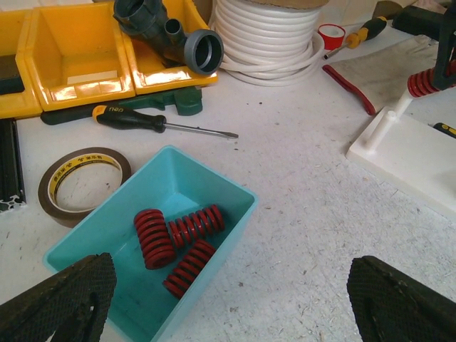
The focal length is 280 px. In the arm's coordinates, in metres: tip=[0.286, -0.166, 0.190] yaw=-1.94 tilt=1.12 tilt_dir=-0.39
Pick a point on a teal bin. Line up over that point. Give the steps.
Teal bin: at (207, 167)
Going straight down, the gripper lands: below the image
Offset right in the image ≈ -0.022 m
Offset up in the image ≈ 0.134 m
Image right, in the arm's axes = (cos(yaw), sin(yaw)) = (cos(-1.94), sin(-1.94)) = (-0.361, -0.933)
Image up, in the arm's axes = (-sin(yaw), cos(yaw)) = (0.933, -0.361)
Move = offset right · image right + offset up · image up = -0.022 · (-0.361, -0.933) + 0.134 · (0.933, -0.361) = (0.133, -0.028) m
Target = tip + move = (0.286, -0.166) + (0.133, -0.028) = (0.419, -0.194) m
Distance to move = √(0.133² + (-0.028)²) = 0.136 m
Already lined up (within 0.02 m)? 0.136 ≥ 0.02, so no
